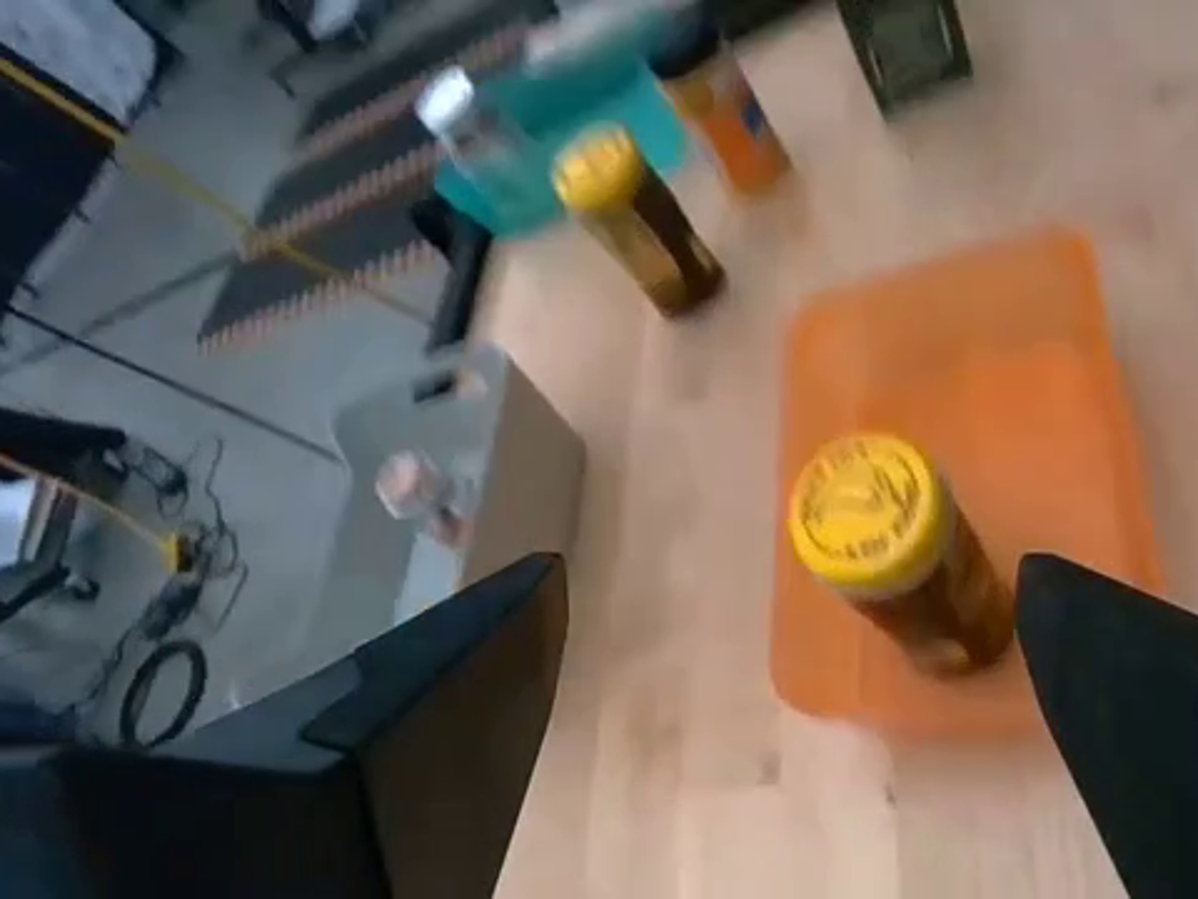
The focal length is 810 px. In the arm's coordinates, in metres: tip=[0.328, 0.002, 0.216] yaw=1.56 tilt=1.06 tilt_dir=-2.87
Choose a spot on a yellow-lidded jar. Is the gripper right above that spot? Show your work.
Yellow-lidded jar: pixel (882, 535)
Going straight down, the gripper lands at: (1055, 871)
Gap right in the picture ~ -0.014 m
Gap up in the picture ~ 0.071 m
Picture right, in the arm's axes = (cos(yaw), sin(yaw)) = (cos(1.56), sin(1.56)) = (0.011, 1.000)
Picture up, in the arm's axes = (-sin(yaw), cos(yaw)) = (-1.000, 0.011)
Move = gap right * picture right + gap up * picture up = -0.014 * (0.011, 1.000) + 0.071 * (-1.000, 0.011) = (-0.071, -0.013) m
Target = tip + move = (0.328, 0.002) + (-0.071, -0.013) = (0.257, -0.011) m
Distance to move = sqrt((-0.071)**2 + (-0.013)**2) = 0.072 m
Lined up (within 0.02 m)? 0.072 >= 0.02, so no
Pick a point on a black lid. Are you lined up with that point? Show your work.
Black lid: pixel (690, 46)
Going straight down, the gripper lands at: (1055, 871)
Gap right in the picture ~ -0.077 m
Gap up in the picture ~ 0.392 m
Picture right, in the arm's axes = (cos(yaw), sin(yaw)) = (cos(1.56), sin(1.56)) = (0.011, 1.000)
Picture up, in the arm's axes = (-sin(yaw), cos(yaw)) = (-1.000, 0.011)
Move = gap right * picture right + gap up * picture up = -0.077 * (0.011, 1.000) + 0.392 * (-1.000, 0.011) = (-0.393, -0.073) m
Target = tip + move = (0.328, 0.002) + (-0.393, -0.073) = (-0.065, -0.071) m
Distance to move = sqrt((-0.393)**2 + (-0.073)**2) = 0.400 m
Lined up (within 0.02 m)? 0.400 >= 0.02, so no
